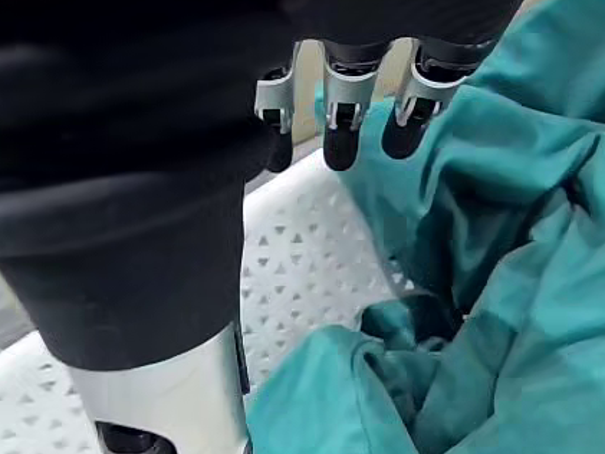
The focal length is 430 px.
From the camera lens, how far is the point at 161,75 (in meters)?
0.046

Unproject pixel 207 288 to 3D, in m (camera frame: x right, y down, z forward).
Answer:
(-0.011, 0.007, 0.051)

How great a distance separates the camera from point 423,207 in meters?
0.198

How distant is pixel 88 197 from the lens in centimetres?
4.6

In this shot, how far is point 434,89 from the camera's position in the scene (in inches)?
4.77

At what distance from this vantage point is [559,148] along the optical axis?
0.595 feet

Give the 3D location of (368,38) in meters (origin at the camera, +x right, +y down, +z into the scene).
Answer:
(0.010, -0.029, 0.069)

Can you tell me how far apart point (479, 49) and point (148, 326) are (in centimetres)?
9.1

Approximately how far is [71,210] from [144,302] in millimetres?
13

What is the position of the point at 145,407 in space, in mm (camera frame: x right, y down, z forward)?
(-20, 23, 54)

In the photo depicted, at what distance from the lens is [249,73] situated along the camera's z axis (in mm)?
54

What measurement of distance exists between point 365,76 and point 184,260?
0.092 m

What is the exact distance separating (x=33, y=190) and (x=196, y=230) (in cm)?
1.8

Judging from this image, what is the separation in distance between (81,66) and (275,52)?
0.024 meters

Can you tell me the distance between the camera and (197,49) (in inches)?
1.83

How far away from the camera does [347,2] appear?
0.172ft

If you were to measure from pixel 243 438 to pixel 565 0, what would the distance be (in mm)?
193

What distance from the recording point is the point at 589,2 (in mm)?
173
